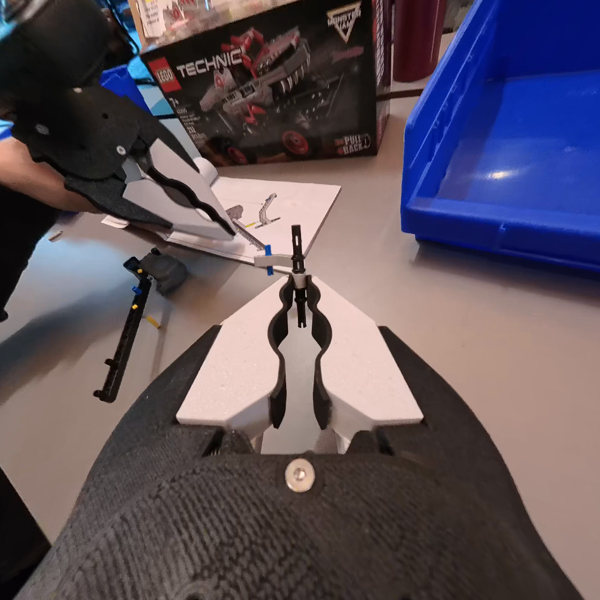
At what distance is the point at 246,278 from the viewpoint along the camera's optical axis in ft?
0.871

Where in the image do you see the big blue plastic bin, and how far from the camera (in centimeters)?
(506, 156), 24.6 centimeters

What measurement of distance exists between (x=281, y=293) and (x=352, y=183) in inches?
9.04

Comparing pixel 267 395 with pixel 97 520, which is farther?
pixel 267 395

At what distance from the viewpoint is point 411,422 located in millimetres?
63

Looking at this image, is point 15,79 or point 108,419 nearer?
point 15,79

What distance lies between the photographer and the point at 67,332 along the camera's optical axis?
11.86 inches

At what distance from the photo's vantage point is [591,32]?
0.814 ft

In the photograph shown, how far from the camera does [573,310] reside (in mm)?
169

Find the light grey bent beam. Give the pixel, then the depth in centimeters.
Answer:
[276,259], 17.6 centimeters

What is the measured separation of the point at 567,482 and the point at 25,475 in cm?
39.5

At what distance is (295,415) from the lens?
185mm

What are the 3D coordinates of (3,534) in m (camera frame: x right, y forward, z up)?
(-0.237, 0.201, -0.187)

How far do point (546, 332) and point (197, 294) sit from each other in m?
0.296

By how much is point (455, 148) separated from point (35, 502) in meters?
0.507

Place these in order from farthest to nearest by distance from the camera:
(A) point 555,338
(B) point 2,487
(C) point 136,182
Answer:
1. (B) point 2,487
2. (C) point 136,182
3. (A) point 555,338

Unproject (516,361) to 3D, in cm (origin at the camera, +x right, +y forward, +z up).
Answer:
(14.1, 16.4, -4.0)

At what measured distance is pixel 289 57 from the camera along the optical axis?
0.245m

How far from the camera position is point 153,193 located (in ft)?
0.697
